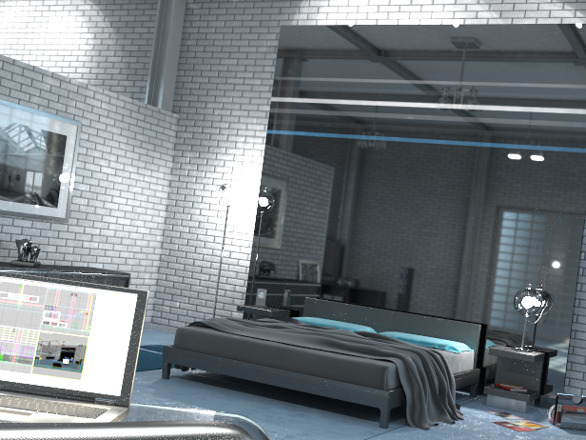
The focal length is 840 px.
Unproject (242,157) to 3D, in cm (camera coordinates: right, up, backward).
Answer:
(-56, 69, -940)

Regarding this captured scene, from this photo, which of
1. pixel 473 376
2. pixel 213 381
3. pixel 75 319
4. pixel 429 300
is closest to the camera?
pixel 75 319

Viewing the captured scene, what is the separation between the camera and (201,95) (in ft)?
32.0

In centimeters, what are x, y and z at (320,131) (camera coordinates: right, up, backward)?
(28, 91, -880)

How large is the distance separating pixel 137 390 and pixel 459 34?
4.58 m

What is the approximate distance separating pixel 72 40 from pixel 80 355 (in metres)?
9.42

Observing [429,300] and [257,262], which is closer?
[429,300]

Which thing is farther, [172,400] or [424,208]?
[424,208]

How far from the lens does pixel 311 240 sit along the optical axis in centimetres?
873

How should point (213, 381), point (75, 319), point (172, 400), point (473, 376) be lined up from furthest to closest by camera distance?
1. point (473, 376)
2. point (213, 381)
3. point (172, 400)
4. point (75, 319)

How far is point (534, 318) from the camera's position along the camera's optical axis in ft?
24.9

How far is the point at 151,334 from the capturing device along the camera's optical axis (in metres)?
9.29

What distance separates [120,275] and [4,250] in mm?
1130

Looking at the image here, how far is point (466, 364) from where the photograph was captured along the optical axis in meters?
7.43

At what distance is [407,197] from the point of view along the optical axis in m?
8.27

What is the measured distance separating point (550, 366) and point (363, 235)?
2205 millimetres

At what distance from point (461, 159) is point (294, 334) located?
2.63 meters

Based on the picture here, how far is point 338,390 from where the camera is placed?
19.3ft

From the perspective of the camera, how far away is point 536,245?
25.1 feet

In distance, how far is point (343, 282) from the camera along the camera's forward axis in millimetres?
8516

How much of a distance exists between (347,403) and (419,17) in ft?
13.5

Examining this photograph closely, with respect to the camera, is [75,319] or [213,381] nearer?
[75,319]

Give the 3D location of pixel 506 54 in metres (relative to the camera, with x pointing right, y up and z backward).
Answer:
(2.02, 1.56, -7.93)
